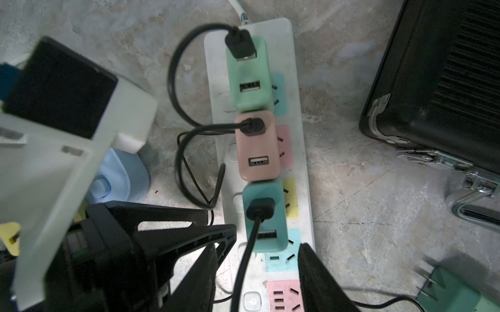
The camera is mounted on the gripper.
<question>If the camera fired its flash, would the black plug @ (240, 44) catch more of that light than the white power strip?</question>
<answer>yes</answer>
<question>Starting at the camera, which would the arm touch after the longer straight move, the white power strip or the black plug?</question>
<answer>the white power strip</answer>
